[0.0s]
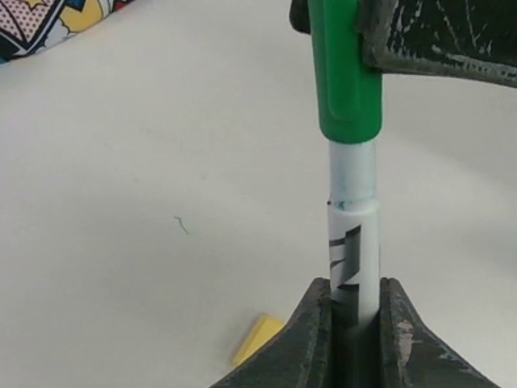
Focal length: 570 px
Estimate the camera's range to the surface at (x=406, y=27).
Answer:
8.2 centimeters
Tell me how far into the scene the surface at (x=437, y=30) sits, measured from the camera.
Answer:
8.6 centimeters
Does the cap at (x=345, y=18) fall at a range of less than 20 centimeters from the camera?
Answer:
yes
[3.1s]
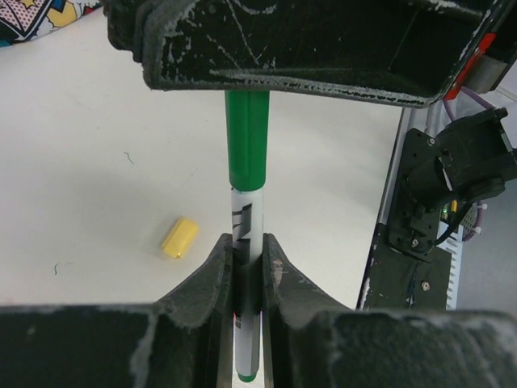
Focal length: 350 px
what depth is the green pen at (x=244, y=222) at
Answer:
10.8 centimeters
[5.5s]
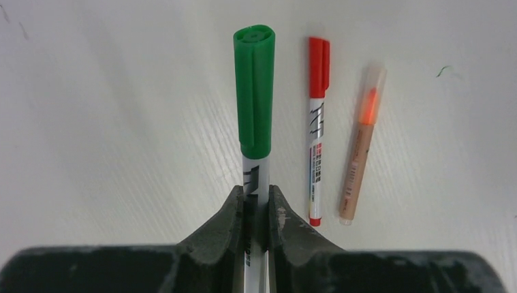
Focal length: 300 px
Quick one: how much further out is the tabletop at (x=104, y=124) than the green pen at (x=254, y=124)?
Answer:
12.8 centimeters
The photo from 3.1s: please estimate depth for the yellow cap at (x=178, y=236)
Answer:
35.5 centimeters
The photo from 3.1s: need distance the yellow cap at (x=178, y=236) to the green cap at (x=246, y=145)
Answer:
27.9 centimeters
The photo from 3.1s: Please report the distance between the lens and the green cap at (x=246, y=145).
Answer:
9.4 centimeters
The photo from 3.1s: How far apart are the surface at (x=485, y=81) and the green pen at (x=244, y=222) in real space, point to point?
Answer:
8.1 centimeters
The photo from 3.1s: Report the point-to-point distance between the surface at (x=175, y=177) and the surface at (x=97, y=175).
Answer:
8.1 centimeters
